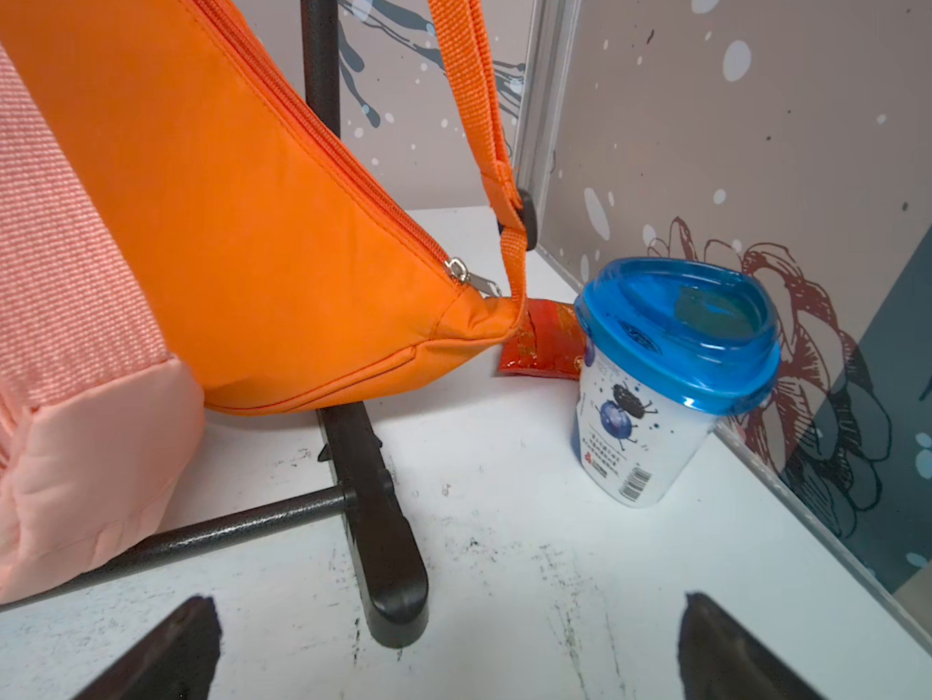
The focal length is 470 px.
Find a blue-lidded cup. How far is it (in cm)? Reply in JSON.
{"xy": [683, 350], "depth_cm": 20.8}
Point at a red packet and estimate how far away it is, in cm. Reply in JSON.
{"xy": [545, 350], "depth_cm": 34.5}
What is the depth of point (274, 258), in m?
0.219
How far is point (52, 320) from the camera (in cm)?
11.8
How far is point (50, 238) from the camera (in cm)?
11.7
